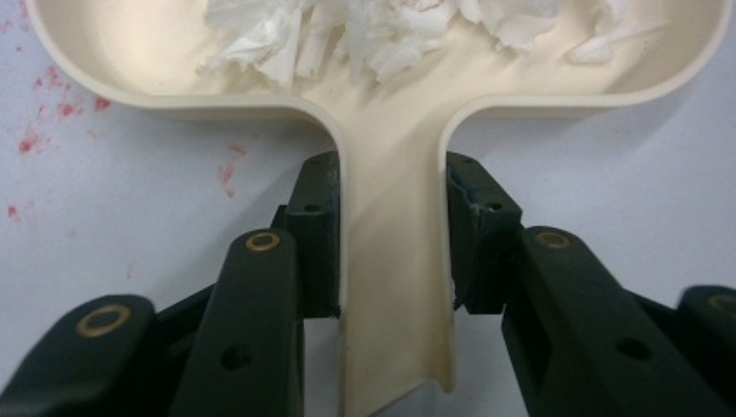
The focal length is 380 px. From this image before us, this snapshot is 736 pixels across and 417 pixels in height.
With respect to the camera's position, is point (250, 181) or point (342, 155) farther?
point (250, 181)

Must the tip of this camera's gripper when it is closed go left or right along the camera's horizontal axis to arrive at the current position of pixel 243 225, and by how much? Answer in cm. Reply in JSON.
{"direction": "left", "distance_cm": 4.2}

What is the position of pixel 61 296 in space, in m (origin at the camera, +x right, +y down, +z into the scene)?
(-0.092, 0.026, 0.112)

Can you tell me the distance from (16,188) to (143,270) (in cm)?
4.6

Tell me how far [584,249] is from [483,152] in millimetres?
52

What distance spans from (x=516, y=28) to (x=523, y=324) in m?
0.078

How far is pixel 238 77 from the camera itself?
101 mm

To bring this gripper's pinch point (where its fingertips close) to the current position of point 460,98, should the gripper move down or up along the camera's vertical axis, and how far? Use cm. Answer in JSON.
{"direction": "up", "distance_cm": 2.5}

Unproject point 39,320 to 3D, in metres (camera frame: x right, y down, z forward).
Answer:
(-0.099, 0.034, 0.112)

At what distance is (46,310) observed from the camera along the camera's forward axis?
11.2cm

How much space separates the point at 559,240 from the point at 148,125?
0.373ft

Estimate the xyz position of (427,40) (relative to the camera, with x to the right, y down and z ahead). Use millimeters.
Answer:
(16, -45, 100)

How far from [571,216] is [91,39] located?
14.3 cm

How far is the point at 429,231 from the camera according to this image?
0.319 ft

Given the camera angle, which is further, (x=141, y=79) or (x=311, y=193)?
(x=141, y=79)

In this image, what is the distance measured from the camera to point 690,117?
0.117m

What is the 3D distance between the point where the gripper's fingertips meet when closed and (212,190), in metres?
0.051

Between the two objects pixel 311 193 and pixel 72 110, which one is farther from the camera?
pixel 72 110

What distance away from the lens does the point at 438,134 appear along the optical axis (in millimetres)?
101

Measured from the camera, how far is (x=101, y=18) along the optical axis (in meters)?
0.099

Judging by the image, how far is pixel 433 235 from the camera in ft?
0.317

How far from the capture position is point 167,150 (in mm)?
112

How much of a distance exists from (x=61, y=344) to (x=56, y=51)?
0.247ft

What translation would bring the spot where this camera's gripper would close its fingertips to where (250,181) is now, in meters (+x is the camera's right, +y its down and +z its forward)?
(-0.040, -0.003, 0.004)

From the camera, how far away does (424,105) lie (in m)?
0.101
